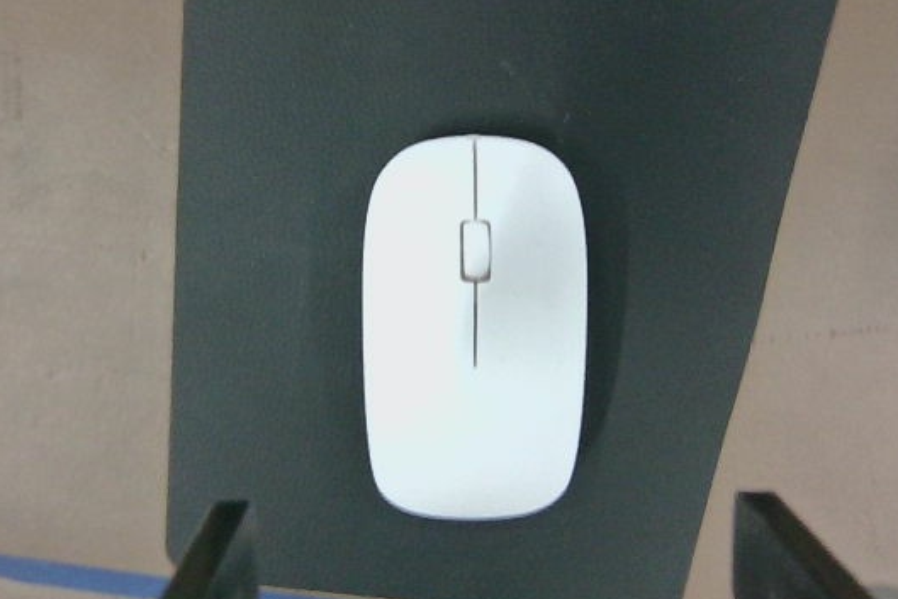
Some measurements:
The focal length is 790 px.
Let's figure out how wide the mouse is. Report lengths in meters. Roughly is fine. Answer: 0.06 m.
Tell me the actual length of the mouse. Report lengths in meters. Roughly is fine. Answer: 0.11 m.
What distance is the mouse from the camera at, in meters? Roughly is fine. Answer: 0.20 m.
